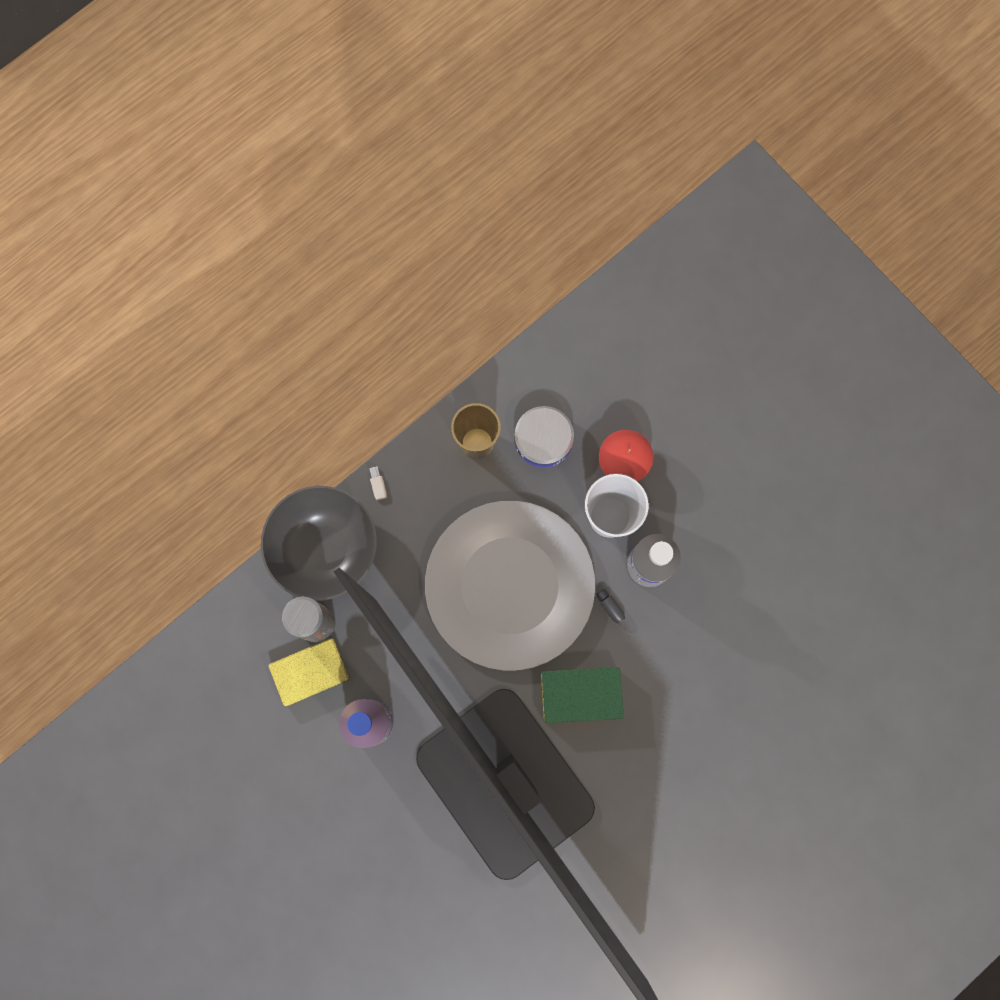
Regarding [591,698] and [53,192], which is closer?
[591,698]

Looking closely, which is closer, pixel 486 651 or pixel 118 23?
pixel 486 651

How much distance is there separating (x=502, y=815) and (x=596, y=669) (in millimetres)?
238

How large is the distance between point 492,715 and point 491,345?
1.235m

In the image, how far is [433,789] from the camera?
64.42 inches

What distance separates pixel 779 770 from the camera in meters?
1.649

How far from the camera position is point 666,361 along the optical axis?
1.751 m

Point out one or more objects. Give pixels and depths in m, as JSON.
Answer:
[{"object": "bottle", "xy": [653, 561], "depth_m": 1.558}, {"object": "can", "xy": [308, 619], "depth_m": 1.551}]

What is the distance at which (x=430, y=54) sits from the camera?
9.267ft

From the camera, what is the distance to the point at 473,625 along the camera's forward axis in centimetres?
167.7

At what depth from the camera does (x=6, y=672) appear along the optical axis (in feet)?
8.439

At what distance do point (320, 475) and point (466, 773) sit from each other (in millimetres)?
1154

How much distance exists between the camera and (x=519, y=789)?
1372mm

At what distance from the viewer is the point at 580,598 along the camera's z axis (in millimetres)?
1676

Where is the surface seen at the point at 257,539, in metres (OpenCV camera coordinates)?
(-0.536, 0.087, 2.623)

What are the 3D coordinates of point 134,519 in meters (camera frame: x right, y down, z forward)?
(-0.810, 0.043, 2.631)

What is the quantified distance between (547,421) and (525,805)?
57.1cm
